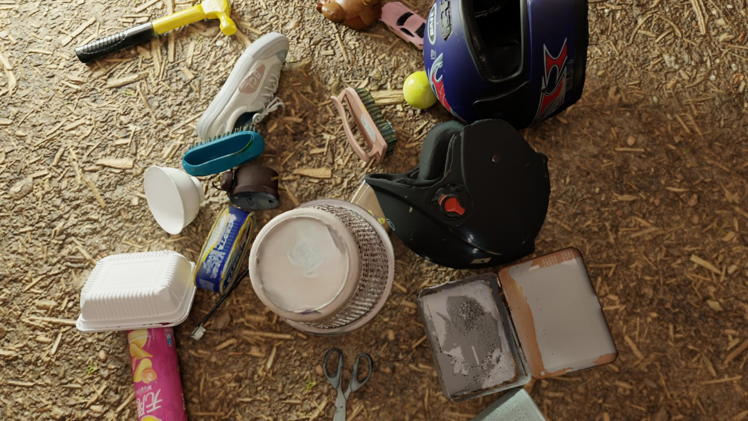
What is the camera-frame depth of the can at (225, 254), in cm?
88.1
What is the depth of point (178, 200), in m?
0.88
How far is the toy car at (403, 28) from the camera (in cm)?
100.6
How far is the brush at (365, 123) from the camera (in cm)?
94.1
